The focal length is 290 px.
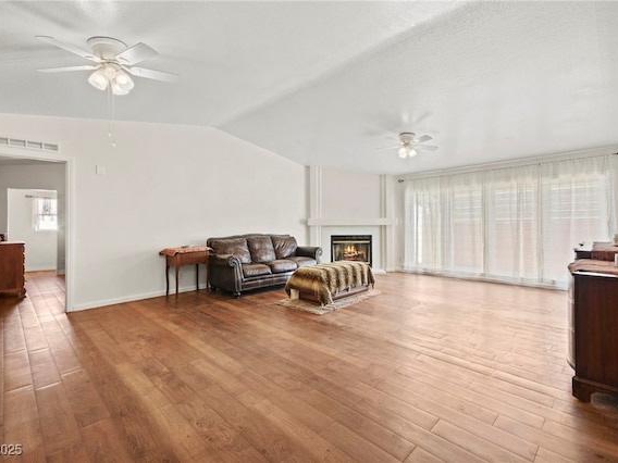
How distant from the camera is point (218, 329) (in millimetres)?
3221

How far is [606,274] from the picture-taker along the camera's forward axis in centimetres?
184

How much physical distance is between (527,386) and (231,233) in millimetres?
4845

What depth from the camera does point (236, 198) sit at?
5.75m

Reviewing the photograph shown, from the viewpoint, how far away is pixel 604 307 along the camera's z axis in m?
1.84

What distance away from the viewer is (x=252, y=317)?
144 inches

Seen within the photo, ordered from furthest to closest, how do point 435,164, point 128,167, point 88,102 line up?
point 435,164 → point 128,167 → point 88,102

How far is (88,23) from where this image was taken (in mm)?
2152

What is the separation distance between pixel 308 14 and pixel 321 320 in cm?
304

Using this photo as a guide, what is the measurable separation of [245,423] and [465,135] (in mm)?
4681

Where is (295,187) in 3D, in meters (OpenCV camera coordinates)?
(-0.31, -1.02, 6.75)

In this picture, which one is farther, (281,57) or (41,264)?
(41,264)

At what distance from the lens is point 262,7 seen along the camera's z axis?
84.0 inches

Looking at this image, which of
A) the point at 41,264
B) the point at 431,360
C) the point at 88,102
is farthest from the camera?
the point at 41,264

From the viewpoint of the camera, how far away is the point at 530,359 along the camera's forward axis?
8.09 feet

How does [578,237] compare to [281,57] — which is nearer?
[281,57]

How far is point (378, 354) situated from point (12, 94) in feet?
14.8

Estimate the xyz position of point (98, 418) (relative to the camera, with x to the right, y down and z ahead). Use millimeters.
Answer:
(-1235, 1101, 1720)

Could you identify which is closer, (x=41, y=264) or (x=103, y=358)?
(x=103, y=358)

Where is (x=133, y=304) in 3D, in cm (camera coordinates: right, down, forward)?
(-254, 106, 423)

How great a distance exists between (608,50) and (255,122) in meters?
4.12

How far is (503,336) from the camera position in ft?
9.75

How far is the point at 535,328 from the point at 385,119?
3.12 meters
